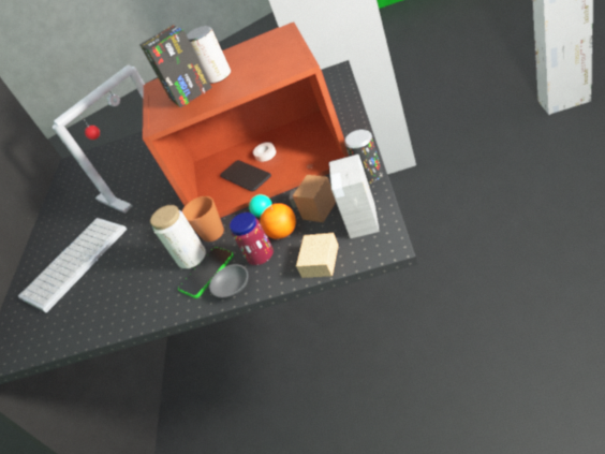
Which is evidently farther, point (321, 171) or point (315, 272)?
point (321, 171)

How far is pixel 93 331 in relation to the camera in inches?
52.80

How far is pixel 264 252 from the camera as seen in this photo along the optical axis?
1297 mm

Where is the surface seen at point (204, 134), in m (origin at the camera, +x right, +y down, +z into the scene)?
(-0.287, -0.270, 1.652)

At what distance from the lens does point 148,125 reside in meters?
1.342

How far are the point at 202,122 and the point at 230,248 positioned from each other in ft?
1.433

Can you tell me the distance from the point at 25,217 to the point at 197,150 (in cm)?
57.6

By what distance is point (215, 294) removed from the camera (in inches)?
49.77

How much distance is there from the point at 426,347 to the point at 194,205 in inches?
41.01

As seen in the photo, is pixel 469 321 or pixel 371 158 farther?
pixel 469 321

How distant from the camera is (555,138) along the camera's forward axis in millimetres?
2551

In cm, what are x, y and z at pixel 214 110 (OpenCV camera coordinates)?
(-20.3, -26.8, 129.4)

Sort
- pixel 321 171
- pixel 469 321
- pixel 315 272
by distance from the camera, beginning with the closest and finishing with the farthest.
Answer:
pixel 315 272 < pixel 321 171 < pixel 469 321

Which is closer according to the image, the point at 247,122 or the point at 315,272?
the point at 315,272

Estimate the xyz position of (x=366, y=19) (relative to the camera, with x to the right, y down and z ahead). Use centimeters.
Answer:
(25.1, -81.6, 221.8)

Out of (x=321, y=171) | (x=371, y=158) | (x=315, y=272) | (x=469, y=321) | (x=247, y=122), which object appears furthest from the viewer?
(x=469, y=321)

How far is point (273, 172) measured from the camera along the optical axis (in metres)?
1.536

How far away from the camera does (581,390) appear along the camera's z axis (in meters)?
1.749

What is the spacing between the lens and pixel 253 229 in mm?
1253

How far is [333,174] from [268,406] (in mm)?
1149

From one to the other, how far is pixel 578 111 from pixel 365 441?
5.958ft

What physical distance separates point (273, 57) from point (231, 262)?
20.13 inches

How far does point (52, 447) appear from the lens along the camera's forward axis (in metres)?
1.560
